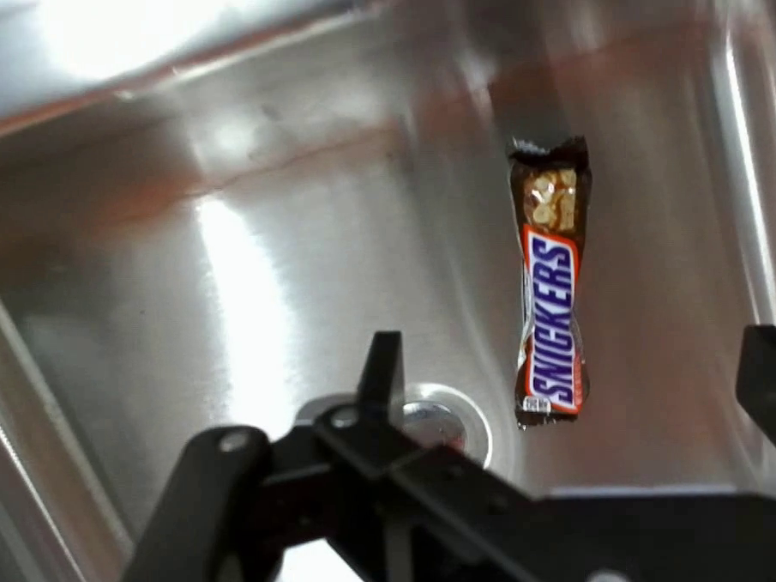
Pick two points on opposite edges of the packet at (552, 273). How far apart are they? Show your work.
Real size ~ 12.0 cm
Endpoints: (549, 149), (556, 419)
Apparent size = sqrt((556 - 549)**2 + (419 - 149)**2) = 270 px
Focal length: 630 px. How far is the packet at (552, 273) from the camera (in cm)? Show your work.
Distance = focal length * real size / apparent size = 630 * 12.0 / 270 = 28.0 cm
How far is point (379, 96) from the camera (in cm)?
26.4
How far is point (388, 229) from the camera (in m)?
0.284
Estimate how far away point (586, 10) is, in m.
0.242
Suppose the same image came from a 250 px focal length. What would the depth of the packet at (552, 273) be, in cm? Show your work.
Distance = focal length * real size / apparent size = 250 * 12.0 / 270 = 11.1 cm
